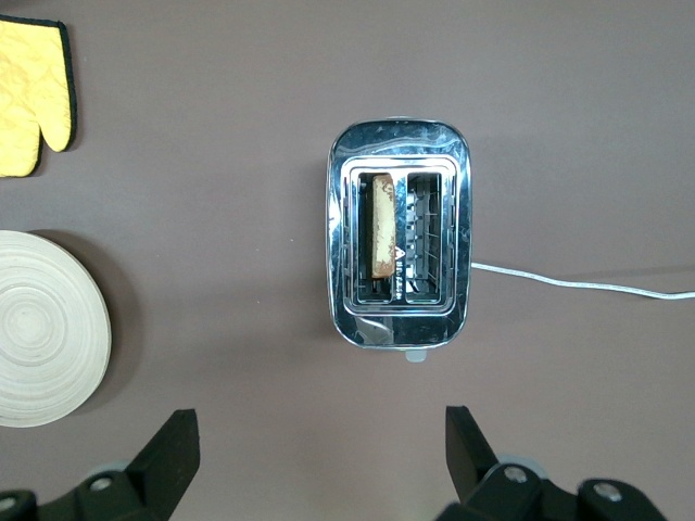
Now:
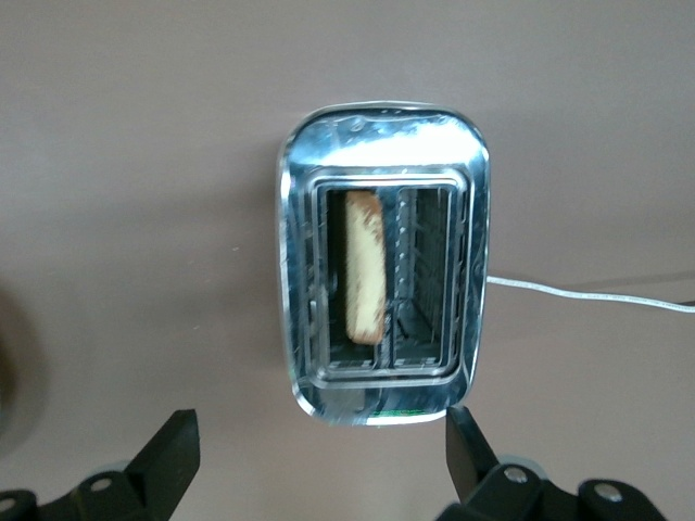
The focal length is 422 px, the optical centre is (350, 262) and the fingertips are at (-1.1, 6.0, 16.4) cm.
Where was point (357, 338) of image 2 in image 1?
[377, 268]
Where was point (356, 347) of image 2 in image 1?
[378, 289]
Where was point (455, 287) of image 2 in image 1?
[449, 243]
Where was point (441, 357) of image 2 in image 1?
[440, 296]
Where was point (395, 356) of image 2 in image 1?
[407, 297]
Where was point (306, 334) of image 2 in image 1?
[343, 274]
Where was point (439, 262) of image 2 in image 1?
[438, 228]
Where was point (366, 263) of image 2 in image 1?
[382, 213]
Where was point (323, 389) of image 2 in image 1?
[354, 315]
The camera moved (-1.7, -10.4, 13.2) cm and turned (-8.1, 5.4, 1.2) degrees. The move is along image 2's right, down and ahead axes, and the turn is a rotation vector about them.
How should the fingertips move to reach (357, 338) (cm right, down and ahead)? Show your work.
Match in image 1: (377, 268)
Lens distortion: small
Corrected for the turn = (377, 268) rotated by (8.1, -5.4, -1.2) degrees = (337, 208)
Disparity in y = 208 − 338 = -130 px
Pixels from centre = 208 − 262 = -54 px
Depth = (focal length × move down − pixels from centre × move ahead) / disparity = (422 × (-10.4) − (-54) × 13.2) / (-130) = (-4388.8 − (-712.8)) / (-130) = -3676 / (-130) = 28.3 cm
Right of the camera = (x − centre x) × depth / focal length = (357 − 350) × 28.3 / 422 = 0.5 cm
Down from the camera = (y − centre y) × depth / focal length = (338 − 262) × 28.3 / 422 = 5.1 cm
From the fingertips = (right, down, depth) − fingertips = (0.5, 5.1, 28.3) − (-1.1, 6.0, 16.4) = (1.6, -0.9, 11.9) cm
Would closing now pinch that exact spot? no
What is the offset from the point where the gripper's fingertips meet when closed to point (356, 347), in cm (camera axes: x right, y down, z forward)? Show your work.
Match in image 1: (378, 289)
Lens distortion: small
Corrected for the turn = (378, 289) rotated by (8.1, -5.4, -1.2) degrees = (338, 229)
Disparity in y = 229 − 347 = -118 px
Pixels from centre = 229 − 262 = -33 px
Depth = (focal length × move down − pixels from centre × move ahead) / disparity = (422 × (-10.4) − (-33) × 13.2) / (-118) = (-4388.8 − (-435.6)) / (-118) = -3953.2 / (-118) = 33.5 cm
Right of the camera = (x − centre x) × depth / focal length = (356 − 350) × 33.5 / 422 = 0.5 cm
Down from the camera = (y − centre y) × depth / focal length = (347 − 262) × 33.5 / 422 = 6.7 cm
From the fingertips = (right, down, depth) − fingertips = (0.5, 6.7, 33.5) − (-1.1, 6.0, 16.4) = (1.6, 0.7, 17.1) cm
Would closing now pinch that exact spot? no
